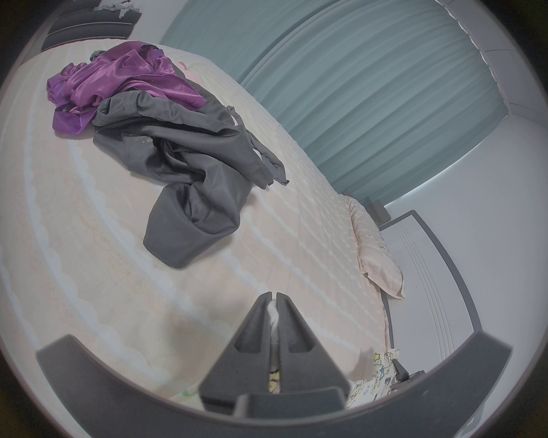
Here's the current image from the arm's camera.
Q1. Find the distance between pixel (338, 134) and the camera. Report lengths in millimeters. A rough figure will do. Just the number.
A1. 1068

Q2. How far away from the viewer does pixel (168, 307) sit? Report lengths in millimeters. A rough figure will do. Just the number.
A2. 112

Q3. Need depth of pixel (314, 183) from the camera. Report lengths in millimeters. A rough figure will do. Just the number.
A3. 679

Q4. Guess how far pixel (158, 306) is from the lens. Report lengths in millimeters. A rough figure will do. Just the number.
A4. 105

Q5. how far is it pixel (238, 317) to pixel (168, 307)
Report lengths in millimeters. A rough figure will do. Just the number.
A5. 82

